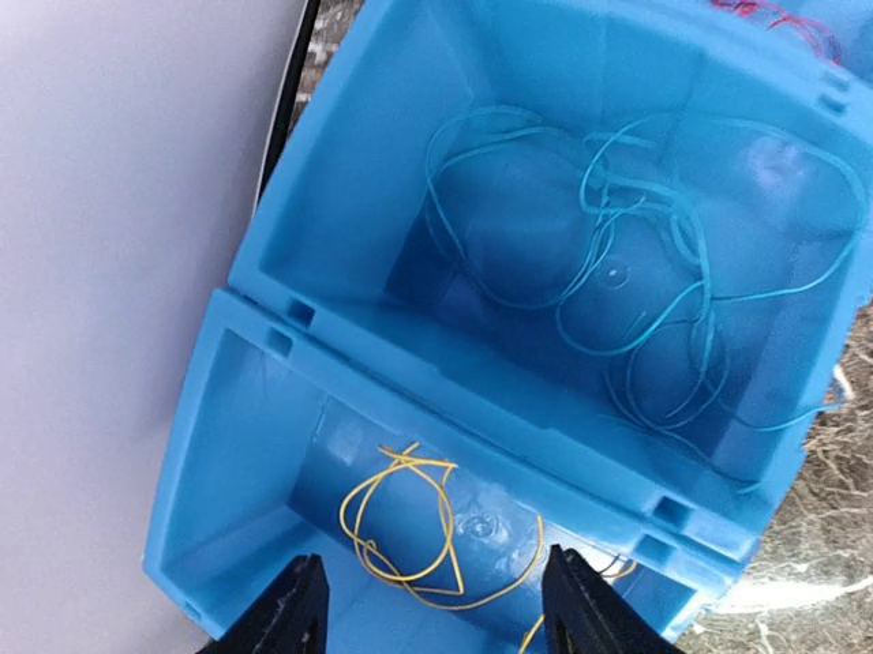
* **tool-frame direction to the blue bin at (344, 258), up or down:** Up.
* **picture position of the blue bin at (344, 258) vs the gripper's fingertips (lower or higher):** Higher.
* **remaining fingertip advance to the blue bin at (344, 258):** 14.4 cm.
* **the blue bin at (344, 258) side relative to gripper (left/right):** Left.
